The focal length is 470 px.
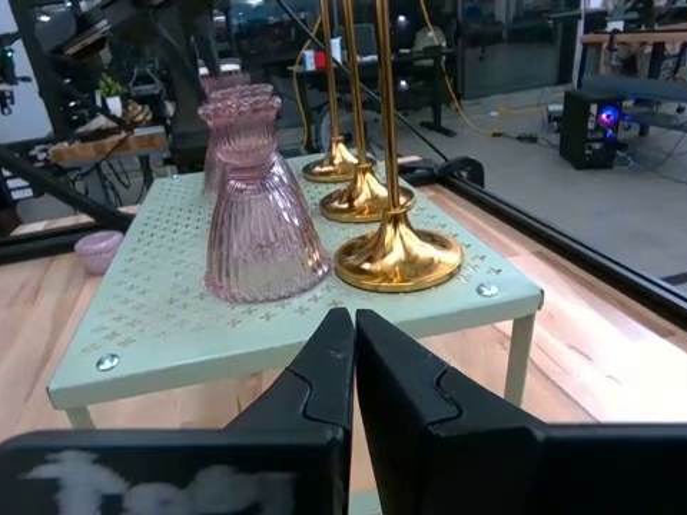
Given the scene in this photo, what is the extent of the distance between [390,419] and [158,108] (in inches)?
64.81

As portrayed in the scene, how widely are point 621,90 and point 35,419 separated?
12.289ft

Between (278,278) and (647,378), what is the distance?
0.950 ft

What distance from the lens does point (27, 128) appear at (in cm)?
175.9

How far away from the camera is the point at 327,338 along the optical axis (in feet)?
0.287

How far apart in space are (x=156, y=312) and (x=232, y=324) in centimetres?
4.4

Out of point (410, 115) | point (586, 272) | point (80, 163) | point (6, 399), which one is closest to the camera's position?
point (6, 399)

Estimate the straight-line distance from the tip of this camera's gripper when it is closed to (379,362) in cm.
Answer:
2.9

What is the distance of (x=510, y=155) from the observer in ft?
12.248

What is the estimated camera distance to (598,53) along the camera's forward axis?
3525mm

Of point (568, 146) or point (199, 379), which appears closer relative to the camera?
point (199, 379)

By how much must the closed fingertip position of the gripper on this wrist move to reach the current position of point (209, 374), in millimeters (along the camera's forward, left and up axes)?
(84, 61, -31)

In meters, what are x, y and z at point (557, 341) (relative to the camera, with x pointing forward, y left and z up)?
(0.393, -0.176, -0.069)

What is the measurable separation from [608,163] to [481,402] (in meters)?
3.777

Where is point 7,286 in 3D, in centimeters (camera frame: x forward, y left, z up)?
(57.1, 43.3, -3.8)

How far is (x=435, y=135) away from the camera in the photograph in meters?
4.546

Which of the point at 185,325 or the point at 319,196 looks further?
the point at 319,196

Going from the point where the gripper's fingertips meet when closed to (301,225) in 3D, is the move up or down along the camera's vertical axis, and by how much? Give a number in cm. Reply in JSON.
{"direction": "up", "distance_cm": 3.5}

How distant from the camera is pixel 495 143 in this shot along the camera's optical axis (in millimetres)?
4064

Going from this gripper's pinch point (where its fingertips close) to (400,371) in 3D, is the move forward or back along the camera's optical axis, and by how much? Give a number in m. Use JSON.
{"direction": "back", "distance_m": 0.035}

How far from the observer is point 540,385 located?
0.349 meters

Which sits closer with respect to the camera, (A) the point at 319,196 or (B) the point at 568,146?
(A) the point at 319,196

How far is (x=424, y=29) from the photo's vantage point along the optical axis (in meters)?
4.312

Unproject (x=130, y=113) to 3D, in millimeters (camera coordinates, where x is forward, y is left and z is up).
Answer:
(1600, 753, 510)

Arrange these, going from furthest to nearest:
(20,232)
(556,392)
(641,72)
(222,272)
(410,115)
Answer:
(410,115)
(641,72)
(20,232)
(556,392)
(222,272)

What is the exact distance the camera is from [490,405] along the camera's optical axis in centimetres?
6.4

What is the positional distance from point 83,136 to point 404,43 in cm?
352.2
